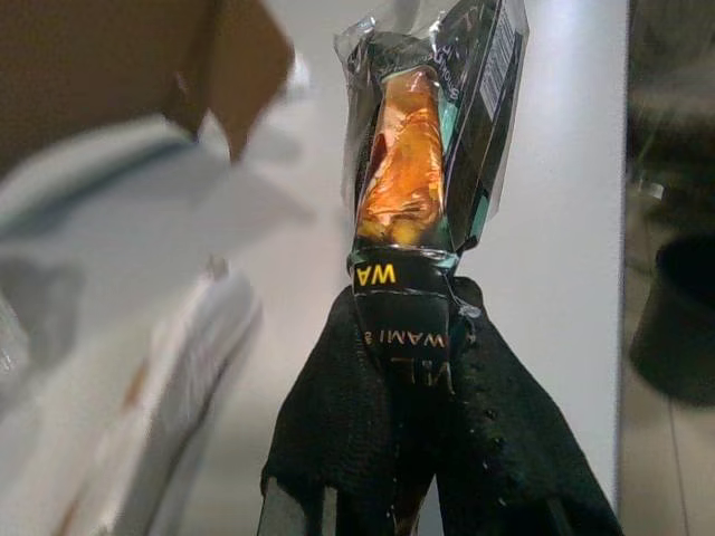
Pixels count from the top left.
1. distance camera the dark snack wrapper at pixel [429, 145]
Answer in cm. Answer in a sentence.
Along the camera's viewing axis, the dark snack wrapper at pixel [429, 145] is 8.7 centimetres out.
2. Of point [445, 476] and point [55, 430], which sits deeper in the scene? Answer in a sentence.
Between point [445, 476] and point [55, 430], the more distant from the lens is point [55, 430].
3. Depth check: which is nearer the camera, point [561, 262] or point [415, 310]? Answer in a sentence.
Point [561, 262] and point [415, 310] differ in depth, and the closer of them is point [415, 310].
